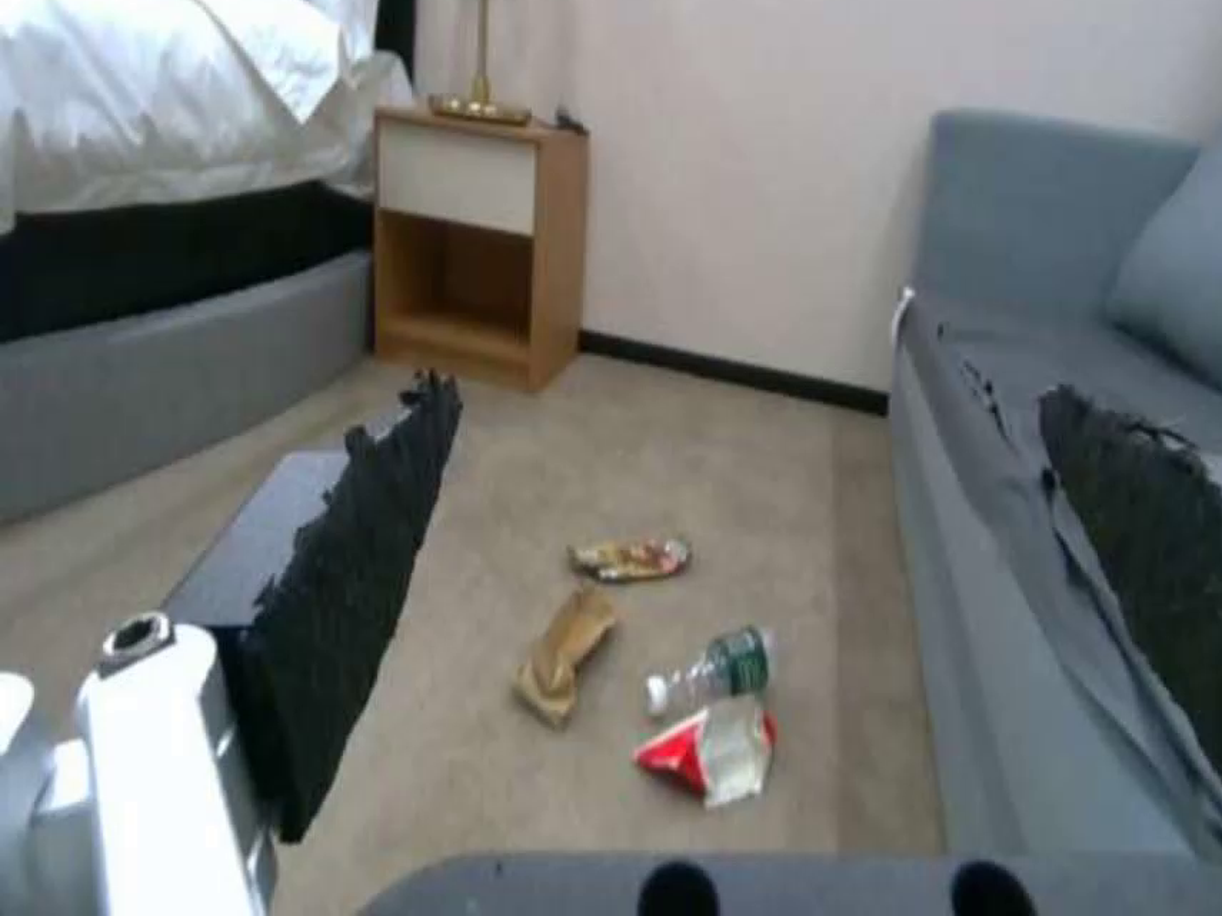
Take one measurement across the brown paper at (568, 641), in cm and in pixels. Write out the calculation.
Actual size ~ 16.3 cm
Endpoints: (534, 710), (596, 588)
Apparent size = sqrt((596 - 534)**2 + (710 - 588)**2) = 137 px
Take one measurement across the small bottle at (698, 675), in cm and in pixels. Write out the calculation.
Actual size ~ 16.5 cm
Endpoints: (646, 690), (775, 653)
Apparent size = sqrt((775 - 646)**2 + (690 - 653)**2) = 134 px
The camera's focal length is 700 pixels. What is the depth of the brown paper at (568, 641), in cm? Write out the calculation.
Distance = focal length * actual size / apparent size = 700 * 16.3 / 137 = 83.3 cm
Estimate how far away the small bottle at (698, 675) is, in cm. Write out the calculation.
Distance = focal length * actual size / apparent size = 700 * 16.5 / 134 = 86.2 cm
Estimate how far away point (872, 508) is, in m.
1.37
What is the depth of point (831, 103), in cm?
165.7
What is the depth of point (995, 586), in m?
0.59
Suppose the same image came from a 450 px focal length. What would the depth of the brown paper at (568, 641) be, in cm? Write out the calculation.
Distance = focal length * actual size / apparent size = 450 * 16.3 / 137 = 53.5 cm
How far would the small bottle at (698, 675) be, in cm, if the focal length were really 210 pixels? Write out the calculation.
Distance = focal length * actual size / apparent size = 210 * 16.5 / 134 = 25.9 cm
